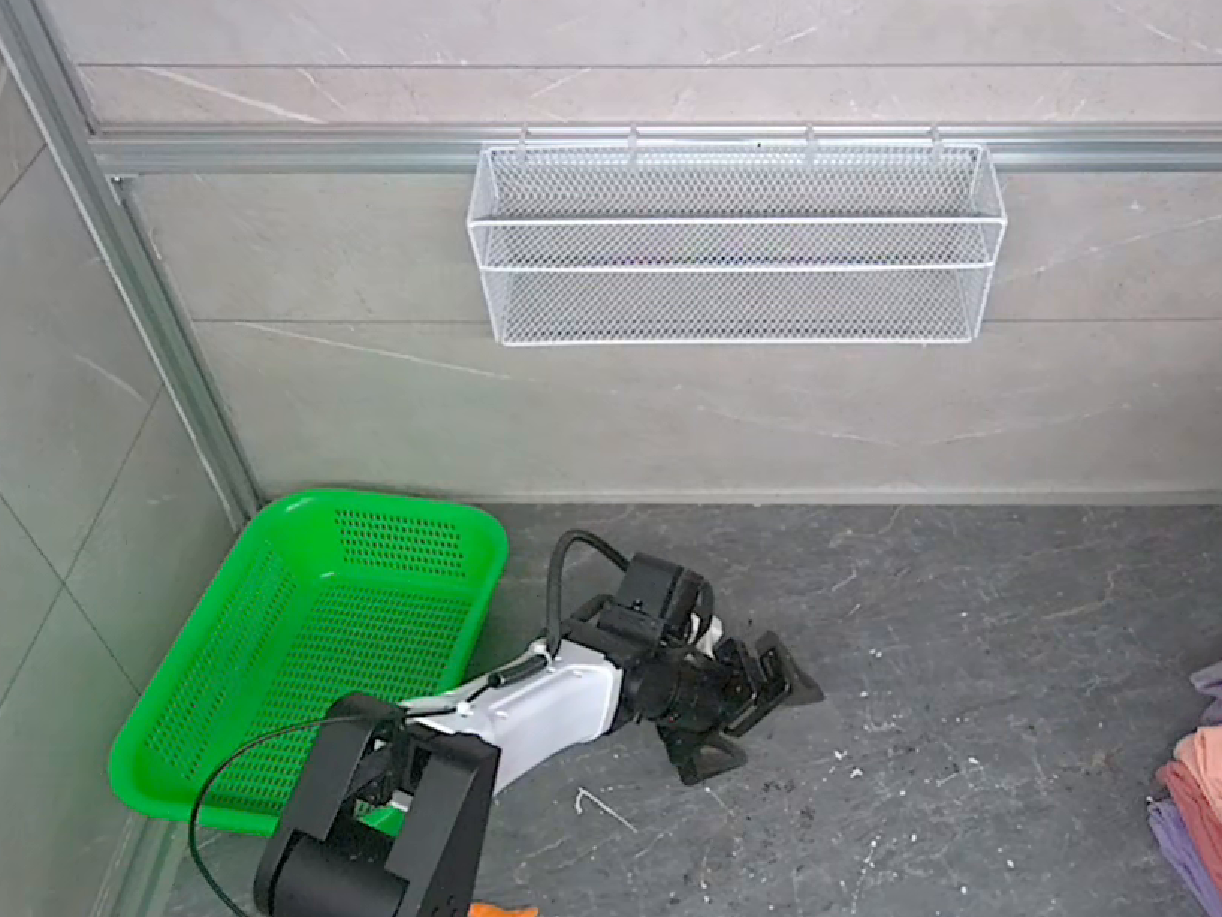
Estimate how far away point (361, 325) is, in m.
1.085
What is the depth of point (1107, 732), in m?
1.041
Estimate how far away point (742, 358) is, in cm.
111.9
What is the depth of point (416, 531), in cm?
110.9
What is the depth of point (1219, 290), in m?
1.056
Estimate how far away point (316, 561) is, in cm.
114.7
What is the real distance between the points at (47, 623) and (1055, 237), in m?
0.949
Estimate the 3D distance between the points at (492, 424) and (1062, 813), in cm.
70.3
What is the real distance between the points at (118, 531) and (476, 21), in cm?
56.0
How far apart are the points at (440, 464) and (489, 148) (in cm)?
39.3
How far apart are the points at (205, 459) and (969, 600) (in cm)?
83.0
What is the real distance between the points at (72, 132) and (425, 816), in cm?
72.4
